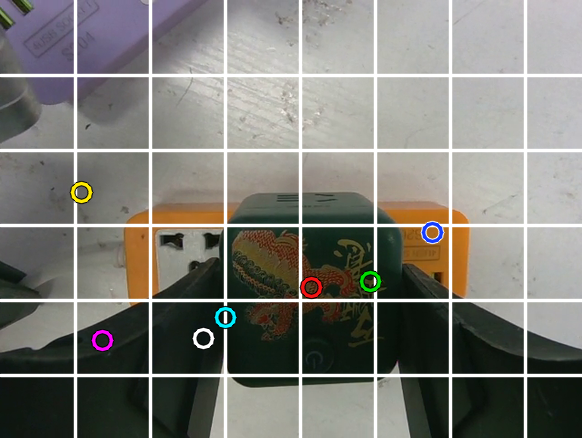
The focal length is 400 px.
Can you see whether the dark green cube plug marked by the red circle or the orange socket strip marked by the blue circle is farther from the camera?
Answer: The orange socket strip
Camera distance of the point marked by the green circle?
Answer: Approximately 4.5 in
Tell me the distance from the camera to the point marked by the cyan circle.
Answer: Approximately 4.7 in
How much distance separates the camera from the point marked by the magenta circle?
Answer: Approximately 2.9 in
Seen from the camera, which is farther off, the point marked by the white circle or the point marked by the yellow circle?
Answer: The point marked by the yellow circle
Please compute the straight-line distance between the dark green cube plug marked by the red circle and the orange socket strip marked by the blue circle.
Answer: Approximately 3.4 in
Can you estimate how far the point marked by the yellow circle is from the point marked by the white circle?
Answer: Approximately 5.3 in
